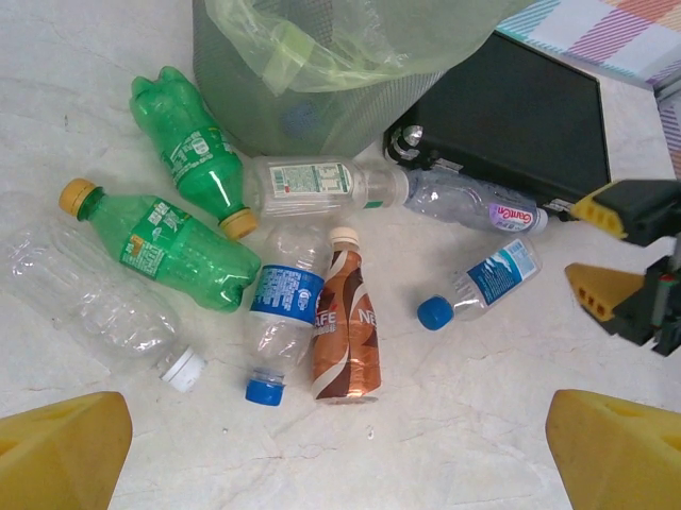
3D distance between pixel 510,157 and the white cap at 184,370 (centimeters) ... 40
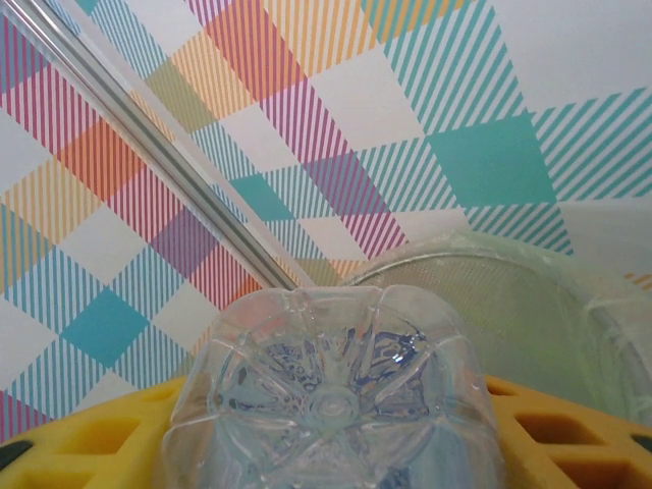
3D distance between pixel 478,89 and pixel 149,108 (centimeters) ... 47
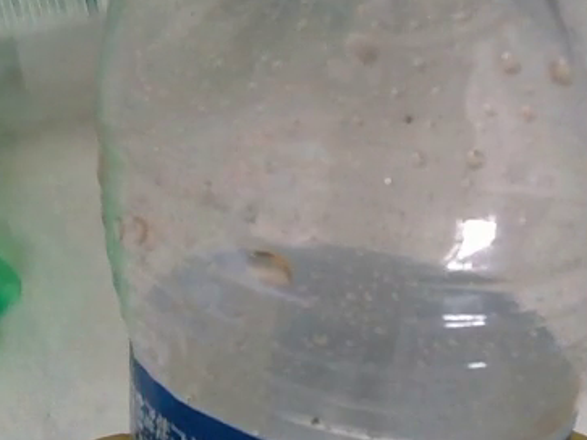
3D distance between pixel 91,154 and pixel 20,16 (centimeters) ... 7
